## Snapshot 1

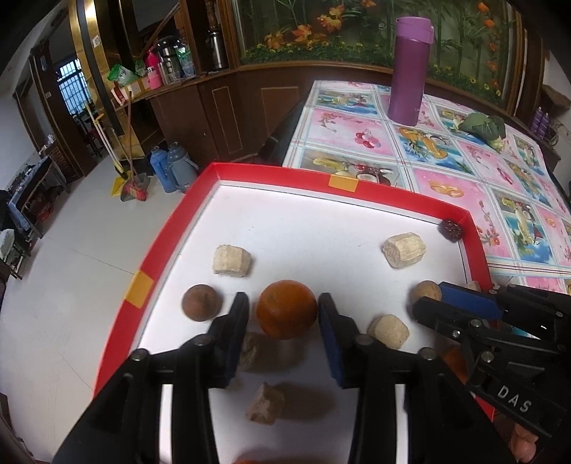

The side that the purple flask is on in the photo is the right.
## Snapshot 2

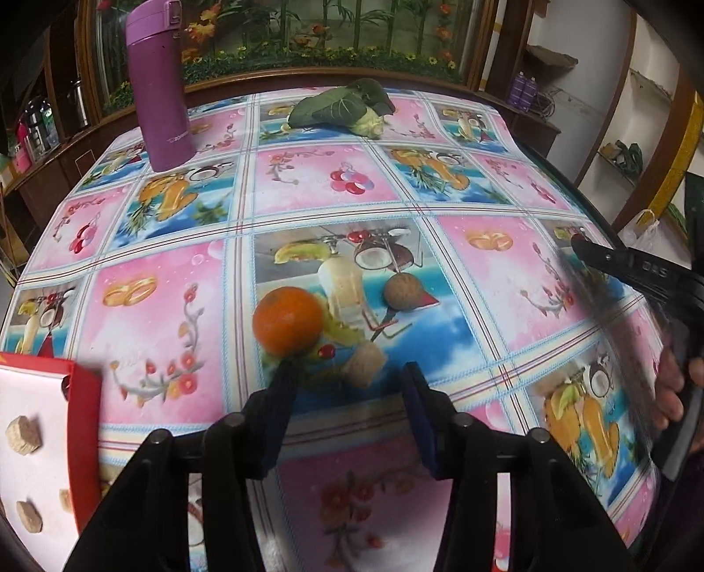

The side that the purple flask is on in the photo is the left.
